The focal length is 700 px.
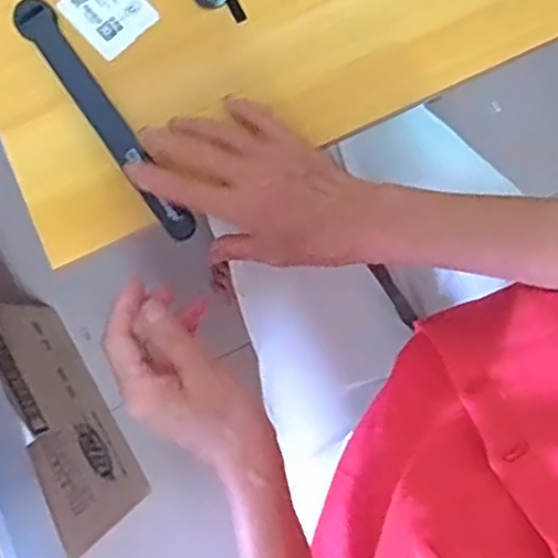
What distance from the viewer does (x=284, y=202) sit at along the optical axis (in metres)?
0.421

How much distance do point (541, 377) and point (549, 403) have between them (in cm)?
2.9

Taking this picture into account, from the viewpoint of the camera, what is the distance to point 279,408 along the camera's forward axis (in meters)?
0.574

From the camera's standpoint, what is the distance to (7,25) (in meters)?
0.485

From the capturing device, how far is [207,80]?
48.0 centimetres

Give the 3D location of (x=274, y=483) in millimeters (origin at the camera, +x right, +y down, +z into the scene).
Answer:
(-1, 111, 408)

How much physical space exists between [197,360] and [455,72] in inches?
10.75

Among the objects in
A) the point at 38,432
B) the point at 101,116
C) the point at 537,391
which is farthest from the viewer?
the point at 38,432

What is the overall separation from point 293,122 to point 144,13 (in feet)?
0.428

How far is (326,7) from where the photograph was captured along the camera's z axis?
481 mm

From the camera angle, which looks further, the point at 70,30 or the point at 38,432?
the point at 38,432

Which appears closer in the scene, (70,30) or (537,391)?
(537,391)

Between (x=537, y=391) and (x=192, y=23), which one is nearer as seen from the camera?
(x=537, y=391)

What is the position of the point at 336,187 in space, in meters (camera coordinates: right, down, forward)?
(0.036, -0.057, 0.425)

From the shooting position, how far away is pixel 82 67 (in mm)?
478

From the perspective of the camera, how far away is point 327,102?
0.487 metres

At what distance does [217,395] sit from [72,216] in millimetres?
168

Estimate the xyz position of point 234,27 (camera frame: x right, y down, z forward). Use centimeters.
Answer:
(-3.1, -17.9, 48.1)

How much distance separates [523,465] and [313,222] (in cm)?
18.6

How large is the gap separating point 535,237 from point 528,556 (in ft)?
0.603

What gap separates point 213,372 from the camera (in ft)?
1.355

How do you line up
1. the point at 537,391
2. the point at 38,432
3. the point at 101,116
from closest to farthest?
the point at 537,391, the point at 101,116, the point at 38,432

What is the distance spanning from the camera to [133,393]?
40.6cm
